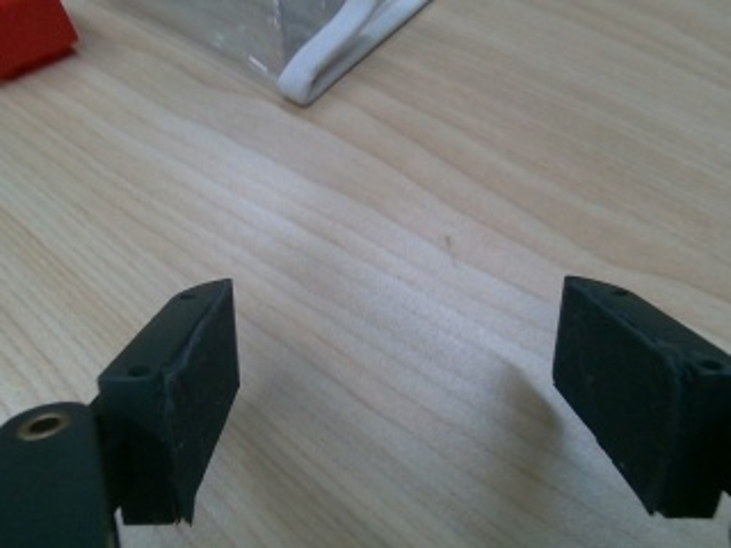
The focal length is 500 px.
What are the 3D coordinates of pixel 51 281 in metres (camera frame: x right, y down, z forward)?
(-0.078, 0.002, 0.121)

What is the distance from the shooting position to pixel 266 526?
3.74 inches

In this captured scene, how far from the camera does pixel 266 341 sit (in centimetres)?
11.5

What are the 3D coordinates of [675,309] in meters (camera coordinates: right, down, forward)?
(0.076, 0.009, 0.122)

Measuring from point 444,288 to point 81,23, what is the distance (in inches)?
6.36

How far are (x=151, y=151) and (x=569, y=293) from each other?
12.0 cm

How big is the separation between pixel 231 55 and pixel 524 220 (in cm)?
11.0

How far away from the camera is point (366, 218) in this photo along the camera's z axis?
13.4 centimetres

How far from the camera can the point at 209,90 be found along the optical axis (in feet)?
0.52

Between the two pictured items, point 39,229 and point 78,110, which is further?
point 78,110

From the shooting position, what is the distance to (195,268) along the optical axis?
0.12m

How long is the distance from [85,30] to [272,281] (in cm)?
12.7

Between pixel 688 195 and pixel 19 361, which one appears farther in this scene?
pixel 688 195

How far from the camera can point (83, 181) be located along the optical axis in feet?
0.45

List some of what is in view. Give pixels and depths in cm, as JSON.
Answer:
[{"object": "red block", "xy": [3, 35], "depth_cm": 14.7}]

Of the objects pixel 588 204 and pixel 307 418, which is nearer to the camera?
pixel 307 418

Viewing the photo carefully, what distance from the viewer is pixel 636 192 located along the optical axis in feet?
0.46

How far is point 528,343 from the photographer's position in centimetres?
11.6
